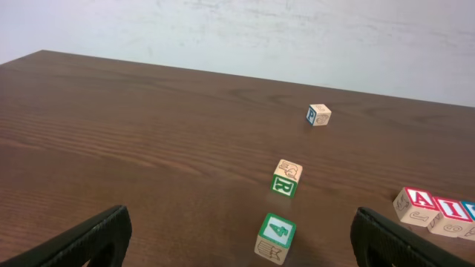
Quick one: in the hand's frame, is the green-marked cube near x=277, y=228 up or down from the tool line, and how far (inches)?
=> 4.3 in down.
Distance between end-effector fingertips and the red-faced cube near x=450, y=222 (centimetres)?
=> About 28.8 cm.
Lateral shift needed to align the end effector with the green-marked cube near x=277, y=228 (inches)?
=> 1.5 in to the right.
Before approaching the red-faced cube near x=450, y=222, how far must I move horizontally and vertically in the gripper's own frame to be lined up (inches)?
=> 9.0 in to the right, 5.0 in down.
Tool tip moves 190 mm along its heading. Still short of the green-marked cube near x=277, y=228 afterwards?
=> No.
